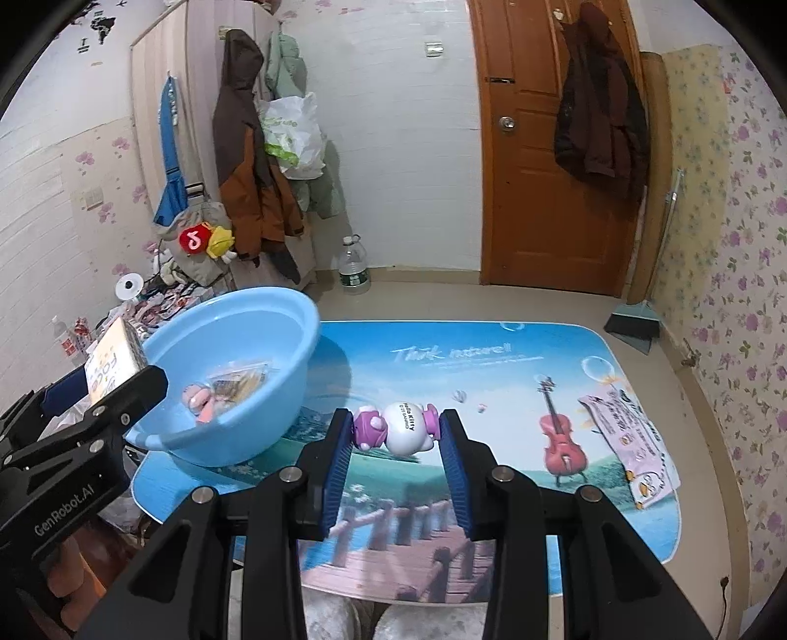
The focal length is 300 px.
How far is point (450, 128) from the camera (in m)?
1.187
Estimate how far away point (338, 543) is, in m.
0.196
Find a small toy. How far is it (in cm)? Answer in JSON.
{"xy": [408, 430], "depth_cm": 11.3}
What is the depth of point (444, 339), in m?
0.408
